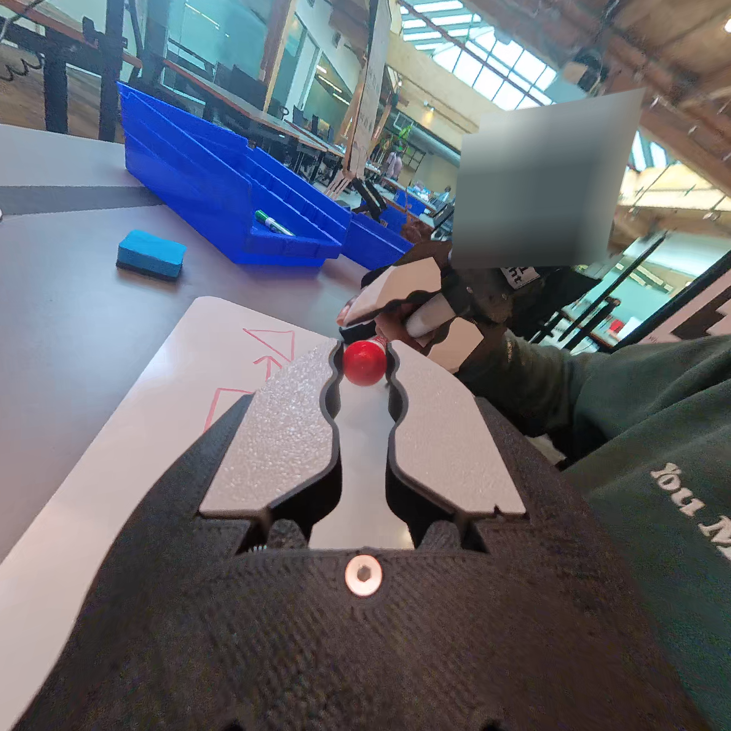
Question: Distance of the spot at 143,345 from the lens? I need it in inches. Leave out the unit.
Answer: 9.1

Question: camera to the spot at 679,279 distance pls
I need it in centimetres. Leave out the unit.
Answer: 465.1

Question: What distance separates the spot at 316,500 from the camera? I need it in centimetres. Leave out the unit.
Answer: 7.1

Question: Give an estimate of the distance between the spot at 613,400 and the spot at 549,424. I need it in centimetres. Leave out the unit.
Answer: 7.9

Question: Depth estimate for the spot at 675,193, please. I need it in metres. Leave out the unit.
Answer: 4.746

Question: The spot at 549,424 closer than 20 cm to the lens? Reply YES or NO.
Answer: NO.

